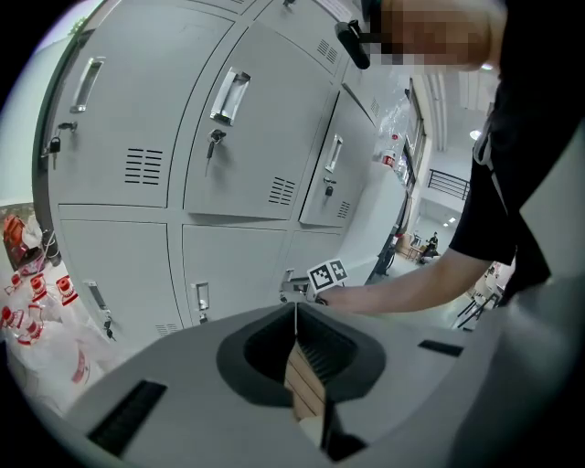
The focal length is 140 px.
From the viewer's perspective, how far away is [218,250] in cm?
29.8

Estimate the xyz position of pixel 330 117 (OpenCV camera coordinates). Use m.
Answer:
(0.106, -0.330, 0.311)

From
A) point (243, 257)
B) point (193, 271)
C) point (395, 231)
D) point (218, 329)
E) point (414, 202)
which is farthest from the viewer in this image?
point (414, 202)

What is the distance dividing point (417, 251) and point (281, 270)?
420.3cm

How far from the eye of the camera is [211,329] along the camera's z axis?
62 millimetres

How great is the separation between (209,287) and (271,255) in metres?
0.192

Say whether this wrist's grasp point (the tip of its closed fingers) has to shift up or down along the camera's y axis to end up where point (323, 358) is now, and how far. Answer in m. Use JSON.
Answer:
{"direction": "down", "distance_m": 0.027}

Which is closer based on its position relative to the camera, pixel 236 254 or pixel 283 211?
pixel 236 254

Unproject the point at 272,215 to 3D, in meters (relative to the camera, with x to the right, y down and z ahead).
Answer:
(-0.050, -0.049, 0.344)

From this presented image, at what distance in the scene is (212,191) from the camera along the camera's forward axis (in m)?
0.228

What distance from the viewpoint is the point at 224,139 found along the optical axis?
0.200m

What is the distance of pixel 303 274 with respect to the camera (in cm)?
54.5

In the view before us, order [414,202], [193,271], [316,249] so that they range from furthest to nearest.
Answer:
[414,202] → [316,249] → [193,271]

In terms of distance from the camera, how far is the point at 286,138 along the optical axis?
273 millimetres

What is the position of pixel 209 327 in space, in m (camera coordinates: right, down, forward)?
(-0.048, 0.054, 0.064)

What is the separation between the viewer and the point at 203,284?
0.992ft

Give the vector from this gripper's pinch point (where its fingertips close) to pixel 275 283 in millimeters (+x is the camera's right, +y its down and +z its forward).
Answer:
(-69, 122, 363)

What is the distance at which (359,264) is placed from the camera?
0.696m

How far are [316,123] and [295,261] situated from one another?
0.433m

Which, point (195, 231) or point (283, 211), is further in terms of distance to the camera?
point (283, 211)

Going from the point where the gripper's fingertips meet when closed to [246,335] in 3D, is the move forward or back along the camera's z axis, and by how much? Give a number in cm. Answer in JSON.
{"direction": "back", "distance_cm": 5.0}

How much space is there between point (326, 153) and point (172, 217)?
398 mm

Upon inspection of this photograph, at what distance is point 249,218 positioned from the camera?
315 millimetres

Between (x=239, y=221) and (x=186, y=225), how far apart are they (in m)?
0.114

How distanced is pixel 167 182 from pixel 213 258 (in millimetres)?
189

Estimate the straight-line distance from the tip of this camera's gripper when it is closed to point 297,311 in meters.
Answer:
0.013

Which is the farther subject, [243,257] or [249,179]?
[243,257]
